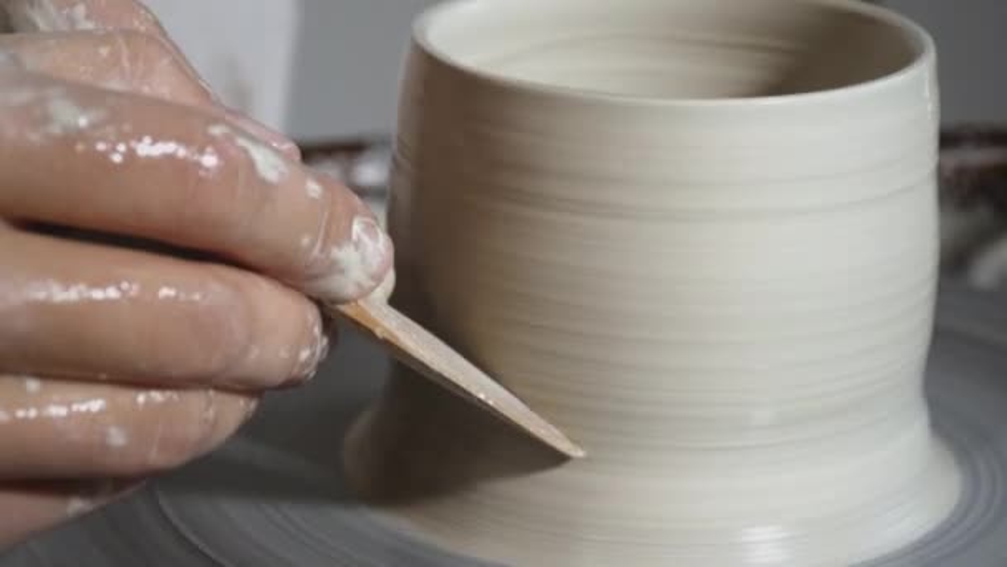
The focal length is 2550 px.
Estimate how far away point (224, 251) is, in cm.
40.6
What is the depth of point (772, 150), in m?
0.44
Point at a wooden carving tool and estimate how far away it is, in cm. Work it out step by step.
Location: (449, 368)
Opposite edges: (340, 305), (582, 455)
Span in pixels = sqrt((582 - 340)^2 + (455 - 305)^2) = 285 px
True span ≈ 4.8 cm
Depth = focal length * true span / span in pixels = 2550 * 4.8 / 285 = 42.9 cm
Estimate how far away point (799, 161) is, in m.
0.44
